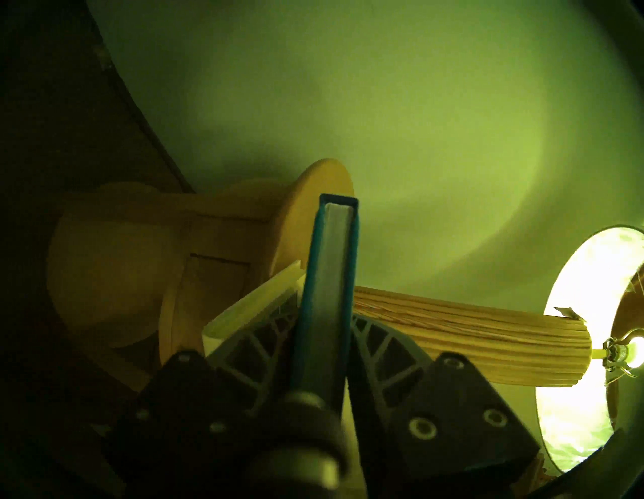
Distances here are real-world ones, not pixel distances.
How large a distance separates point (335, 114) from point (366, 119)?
66 millimetres

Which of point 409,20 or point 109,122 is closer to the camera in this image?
point 409,20

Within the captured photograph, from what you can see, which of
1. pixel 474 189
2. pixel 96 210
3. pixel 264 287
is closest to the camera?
pixel 264 287

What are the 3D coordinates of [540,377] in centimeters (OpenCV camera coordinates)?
(32.9, 19.3, 29.3)

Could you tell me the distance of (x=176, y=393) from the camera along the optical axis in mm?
60

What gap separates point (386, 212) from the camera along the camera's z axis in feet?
2.224

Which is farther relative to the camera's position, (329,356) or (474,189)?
(474,189)

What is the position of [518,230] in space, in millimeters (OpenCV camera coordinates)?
(522, -46, 582)

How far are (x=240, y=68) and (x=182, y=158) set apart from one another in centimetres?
39.2

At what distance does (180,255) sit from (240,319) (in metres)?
0.161

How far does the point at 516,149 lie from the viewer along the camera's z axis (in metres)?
0.424

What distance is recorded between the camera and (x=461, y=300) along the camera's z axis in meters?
0.960

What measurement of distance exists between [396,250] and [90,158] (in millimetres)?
914

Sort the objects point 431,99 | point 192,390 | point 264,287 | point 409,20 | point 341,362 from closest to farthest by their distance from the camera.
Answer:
point 192,390, point 341,362, point 264,287, point 409,20, point 431,99

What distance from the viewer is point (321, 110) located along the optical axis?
49.5 centimetres

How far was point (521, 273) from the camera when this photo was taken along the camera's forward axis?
717mm

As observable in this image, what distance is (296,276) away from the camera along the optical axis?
0.687 feet

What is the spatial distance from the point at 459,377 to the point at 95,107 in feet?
2.753

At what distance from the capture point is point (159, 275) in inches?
25.54

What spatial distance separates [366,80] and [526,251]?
63.5 cm

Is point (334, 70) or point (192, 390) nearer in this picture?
point (192, 390)

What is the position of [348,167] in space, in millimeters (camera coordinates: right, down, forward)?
(70, -197, 592)

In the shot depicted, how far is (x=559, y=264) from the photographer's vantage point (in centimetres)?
62.6
